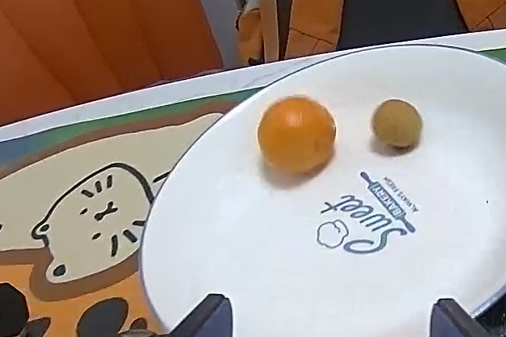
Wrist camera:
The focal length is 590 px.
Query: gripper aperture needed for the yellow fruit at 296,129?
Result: ~0.042 m
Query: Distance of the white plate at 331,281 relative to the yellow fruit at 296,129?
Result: ~0.084 m
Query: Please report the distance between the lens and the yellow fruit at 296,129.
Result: ~0.305 m
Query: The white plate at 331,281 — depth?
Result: ~0.267 m
